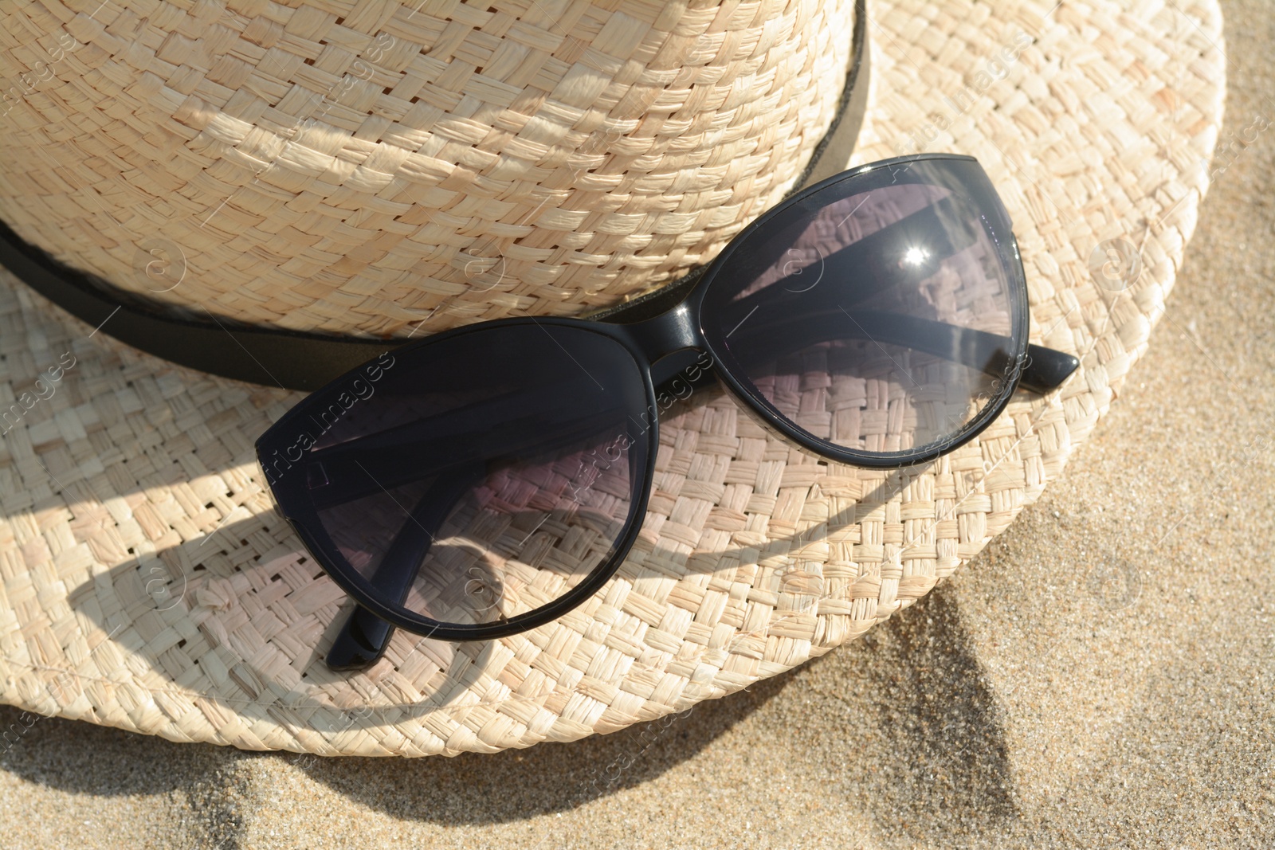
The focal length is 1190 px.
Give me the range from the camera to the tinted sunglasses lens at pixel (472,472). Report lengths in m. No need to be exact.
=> 0.21
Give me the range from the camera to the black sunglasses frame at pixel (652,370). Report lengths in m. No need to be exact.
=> 0.22
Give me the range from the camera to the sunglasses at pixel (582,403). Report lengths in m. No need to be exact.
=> 0.21
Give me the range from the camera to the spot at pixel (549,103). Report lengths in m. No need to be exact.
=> 0.18
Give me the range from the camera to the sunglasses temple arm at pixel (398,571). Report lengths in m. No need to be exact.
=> 0.21
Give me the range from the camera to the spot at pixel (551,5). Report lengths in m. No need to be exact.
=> 0.18
